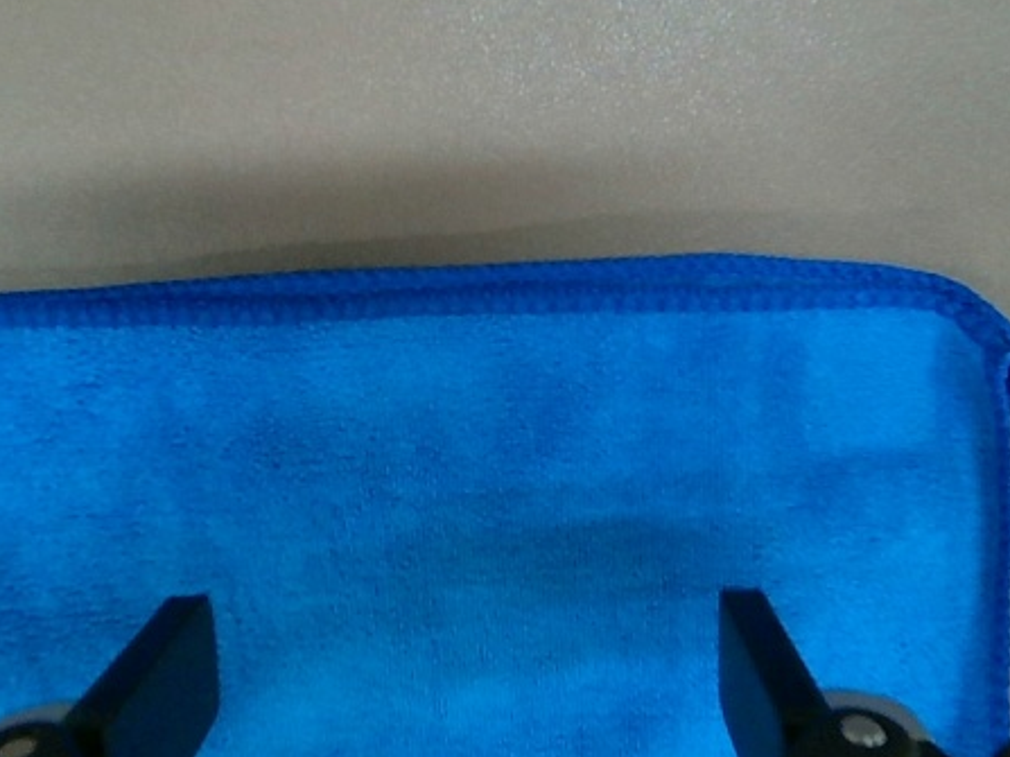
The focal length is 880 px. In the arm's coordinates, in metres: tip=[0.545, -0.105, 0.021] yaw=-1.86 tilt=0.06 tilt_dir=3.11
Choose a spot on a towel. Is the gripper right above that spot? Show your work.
Towel: at (462, 498)
Going straight down, the gripper lands at: (471, 557)
Gap right in the picture ≈ -0.002 m
Gap up in the picture ≈ 0.013 m
Picture right, in the arm's axes = (cos(yaw), sin(yaw)) = (cos(-1.86), sin(-1.86)) = (-0.285, -0.958)
Picture up, in the arm's axes = (-sin(yaw), cos(yaw)) = (0.958, -0.285)
Move = gap right · picture right + gap up · picture up = -0.002 · (-0.285, -0.958) + 0.013 · (0.958, -0.285) = (0.013, -0.002) m
Target = tip + move = (0.545, -0.105) + (0.013, -0.002) = (0.558, -0.107) m
Distance to move = √(0.013² + (-0.002)²) = 0.013 m
Lined up (within 0.02 m)? 0.013 < 0.02, so yes
